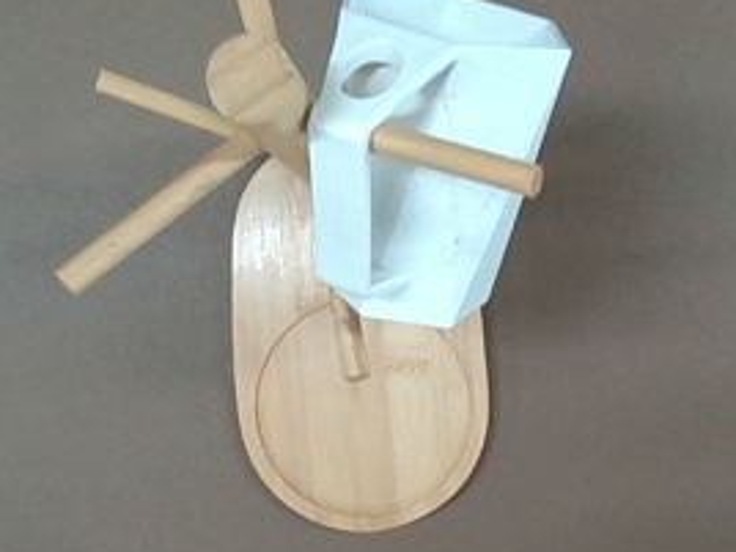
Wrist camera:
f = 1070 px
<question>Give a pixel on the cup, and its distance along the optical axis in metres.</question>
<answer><443, 237>, 0.355 m</answer>
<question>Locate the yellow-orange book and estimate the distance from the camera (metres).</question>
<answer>This image doesn't seem to have a yellow-orange book in it.</answer>
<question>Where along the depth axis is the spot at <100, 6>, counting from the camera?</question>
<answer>Depth: 0.611 m.</answer>
